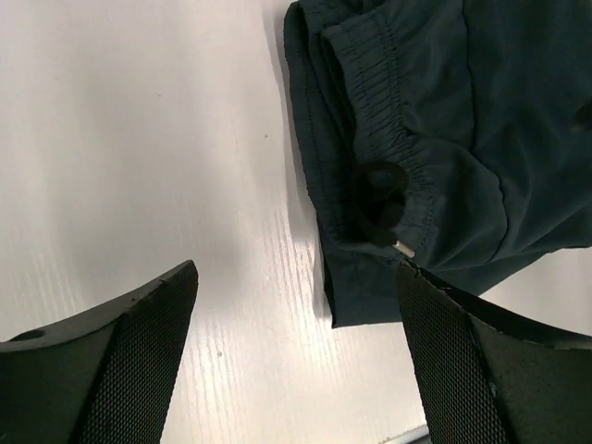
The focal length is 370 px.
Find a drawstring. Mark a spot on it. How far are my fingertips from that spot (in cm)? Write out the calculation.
Where the fingertips would meet: pixel (295, 267), depth ≈ 14.9 cm
Drawstring: pixel (376, 207), depth ≈ 22.8 cm
Ahead = object depth − fingertip depth = 22.8 − 14.9 = 7.9 cm
Right of the fingertips ≈ 5.0 cm
Down from the fingertips ≈ -2.8 cm
Straight-line distance = √(ahead² + right² + down²) = √(7.9² + 5.0² + (-2.8)²) = 9.8 cm
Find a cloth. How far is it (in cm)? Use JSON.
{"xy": [440, 142], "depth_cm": 25.4}
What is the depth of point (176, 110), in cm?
21.8
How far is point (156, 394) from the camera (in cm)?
10.8
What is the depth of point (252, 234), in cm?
23.5
